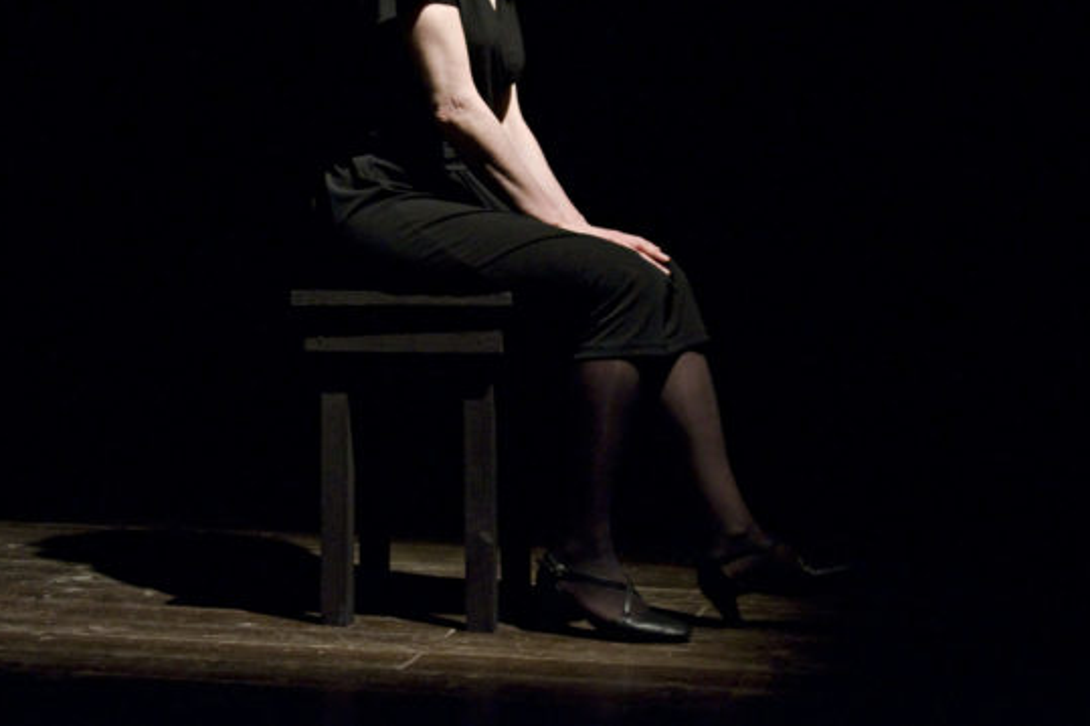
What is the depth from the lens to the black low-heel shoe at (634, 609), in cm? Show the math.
Edge pixels: (535, 582), (690, 637)
Actual size across the view ≈ 24.3 cm
Size in pixels = √((690 - 535)² + (637 - 582)²) = 164 px
Focal length ≈ 2210 px
Distance = focal length × actual size / size in pixels = 2210 × 24.3 / 164 = 327.5 cm
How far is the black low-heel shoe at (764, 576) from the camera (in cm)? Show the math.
Edge pixels: (716, 612), (847, 565)
Actual size across the view ≈ 20.9 cm
Size in pixels = √((847 - 716)² + (612 - 565)²) = 139 px
Distance = focal length × actual size / size in pixels = 2210 × 20.9 / 139 = 332.3 cm
